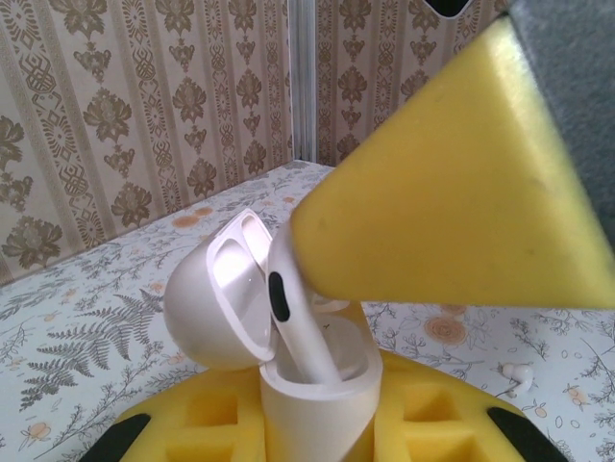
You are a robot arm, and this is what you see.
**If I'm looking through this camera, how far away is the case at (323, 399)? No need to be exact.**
2 in.

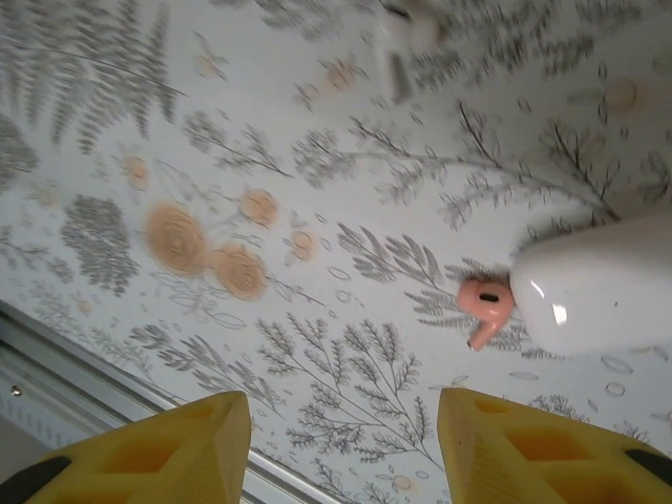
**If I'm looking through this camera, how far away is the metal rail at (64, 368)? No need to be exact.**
12 in.

